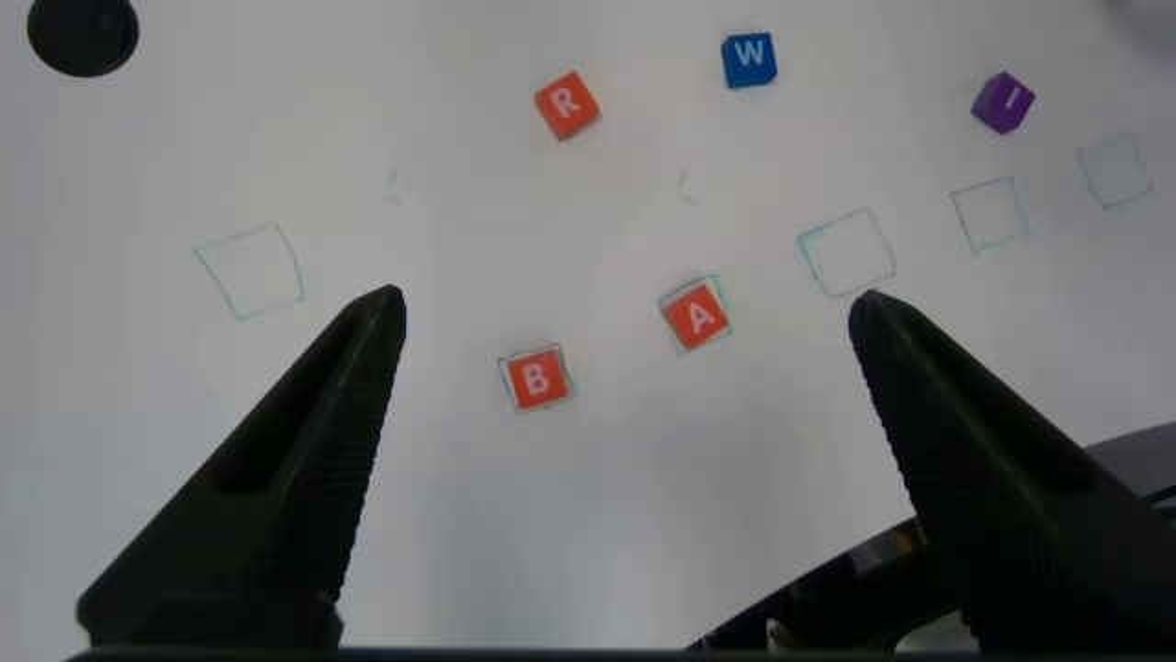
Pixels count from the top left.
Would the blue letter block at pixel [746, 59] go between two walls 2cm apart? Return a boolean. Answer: false
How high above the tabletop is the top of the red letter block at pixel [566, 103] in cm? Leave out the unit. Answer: 1.8
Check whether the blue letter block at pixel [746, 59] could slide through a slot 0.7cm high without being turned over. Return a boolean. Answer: false
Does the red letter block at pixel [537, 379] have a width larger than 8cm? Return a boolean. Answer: false
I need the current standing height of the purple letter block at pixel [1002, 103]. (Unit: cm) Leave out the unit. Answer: 1.6
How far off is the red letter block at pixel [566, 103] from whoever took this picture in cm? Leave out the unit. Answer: 36.3
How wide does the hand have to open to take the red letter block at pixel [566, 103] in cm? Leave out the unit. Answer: 3.1
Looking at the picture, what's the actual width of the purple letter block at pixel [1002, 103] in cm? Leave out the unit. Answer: 3.4
